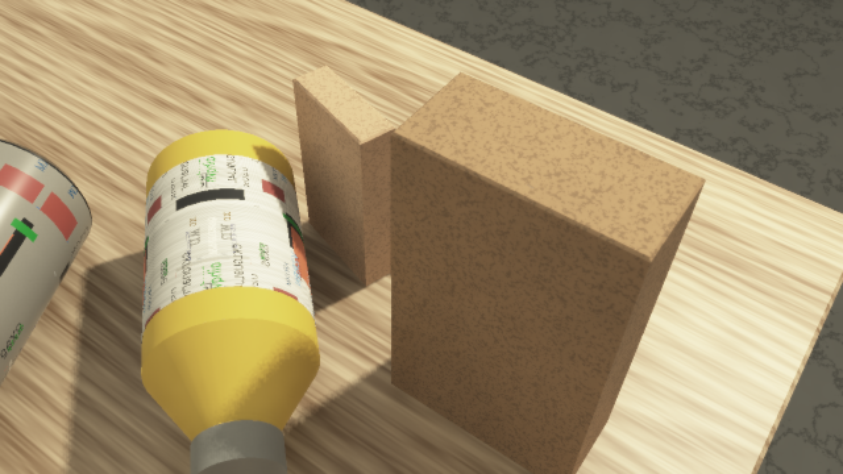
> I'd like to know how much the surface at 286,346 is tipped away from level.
about 56 degrees
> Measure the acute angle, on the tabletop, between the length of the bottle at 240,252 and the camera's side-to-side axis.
about 78 degrees
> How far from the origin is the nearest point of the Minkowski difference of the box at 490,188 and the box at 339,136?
about 3.5 cm
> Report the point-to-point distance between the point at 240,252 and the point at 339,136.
about 5.6 cm
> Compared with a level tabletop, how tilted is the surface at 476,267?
about 90 degrees
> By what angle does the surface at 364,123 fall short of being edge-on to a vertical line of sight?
about 90 degrees
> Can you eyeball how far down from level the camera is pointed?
about 48 degrees
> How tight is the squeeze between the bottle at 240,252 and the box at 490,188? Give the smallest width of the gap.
about 2.6 cm
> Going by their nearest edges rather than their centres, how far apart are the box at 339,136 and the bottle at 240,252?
about 0.4 cm
